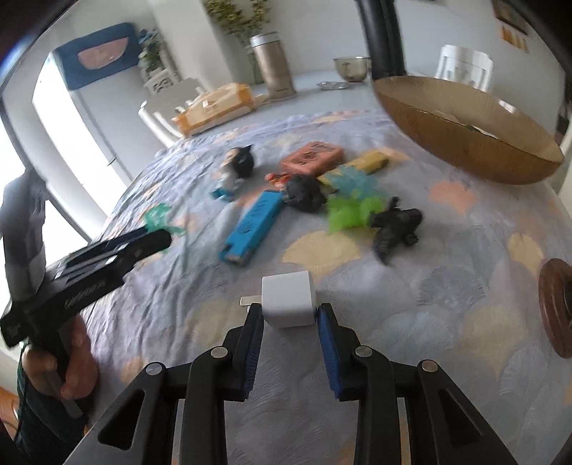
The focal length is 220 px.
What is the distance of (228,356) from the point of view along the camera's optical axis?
0.074 metres

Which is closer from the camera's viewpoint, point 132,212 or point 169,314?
point 169,314

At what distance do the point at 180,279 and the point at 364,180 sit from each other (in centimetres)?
18.0

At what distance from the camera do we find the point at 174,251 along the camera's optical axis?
0.205 metres

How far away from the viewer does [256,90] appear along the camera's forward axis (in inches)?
26.22

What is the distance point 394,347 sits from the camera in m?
0.108

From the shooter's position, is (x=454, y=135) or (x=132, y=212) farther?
(x=132, y=212)

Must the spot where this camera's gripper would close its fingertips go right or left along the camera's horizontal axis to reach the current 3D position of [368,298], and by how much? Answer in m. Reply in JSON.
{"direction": "right", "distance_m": 0.049}

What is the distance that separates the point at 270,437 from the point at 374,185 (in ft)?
0.707

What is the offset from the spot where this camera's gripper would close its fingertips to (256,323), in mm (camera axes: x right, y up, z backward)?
(-16, 4, 29)

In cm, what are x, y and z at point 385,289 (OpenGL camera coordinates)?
(6.3, -2.3, -13.0)

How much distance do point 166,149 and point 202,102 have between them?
0.473 ft

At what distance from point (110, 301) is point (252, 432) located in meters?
0.207

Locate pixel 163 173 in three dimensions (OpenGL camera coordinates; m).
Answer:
(-0.233, 0.152, -0.347)

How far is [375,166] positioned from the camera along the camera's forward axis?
195mm

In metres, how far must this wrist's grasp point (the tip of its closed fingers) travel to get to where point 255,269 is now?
0.052

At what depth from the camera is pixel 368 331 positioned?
118 millimetres

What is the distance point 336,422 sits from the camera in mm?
92

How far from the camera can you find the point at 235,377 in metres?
0.068

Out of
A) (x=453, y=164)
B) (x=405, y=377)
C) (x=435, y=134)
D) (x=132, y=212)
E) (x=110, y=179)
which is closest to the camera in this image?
(x=405, y=377)

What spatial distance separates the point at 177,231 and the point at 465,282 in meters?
0.262

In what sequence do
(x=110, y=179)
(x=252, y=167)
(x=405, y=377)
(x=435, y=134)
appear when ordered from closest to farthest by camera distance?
(x=405, y=377) → (x=435, y=134) → (x=252, y=167) → (x=110, y=179)

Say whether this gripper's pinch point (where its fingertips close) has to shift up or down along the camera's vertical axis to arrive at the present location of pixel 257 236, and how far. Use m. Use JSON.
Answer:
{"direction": "up", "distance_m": 0.051}

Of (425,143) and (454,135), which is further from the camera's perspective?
(425,143)

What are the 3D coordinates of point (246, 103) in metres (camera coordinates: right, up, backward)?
(-0.097, 0.349, -0.417)

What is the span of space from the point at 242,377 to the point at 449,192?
0.218 m

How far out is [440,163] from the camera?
188 millimetres
